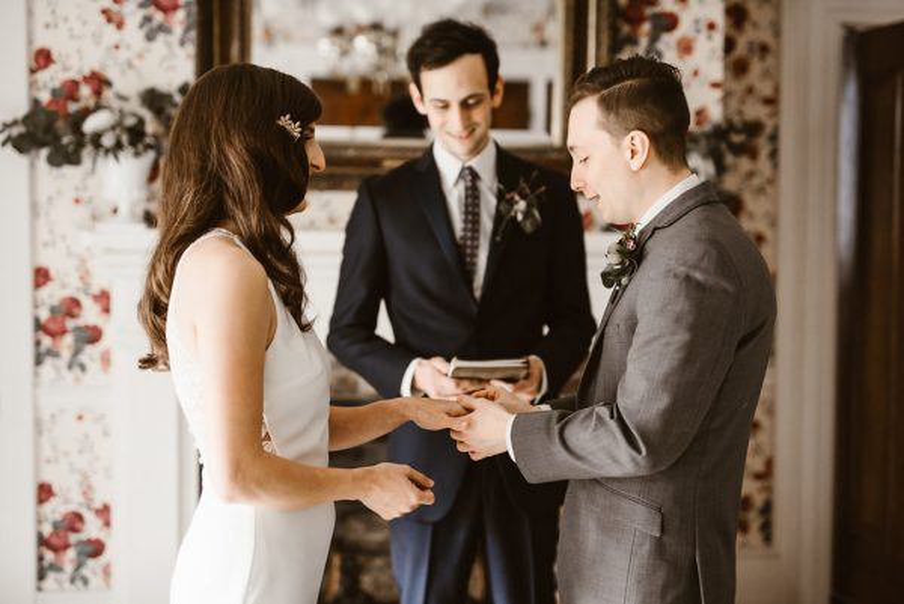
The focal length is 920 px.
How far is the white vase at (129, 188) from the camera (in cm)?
327.9
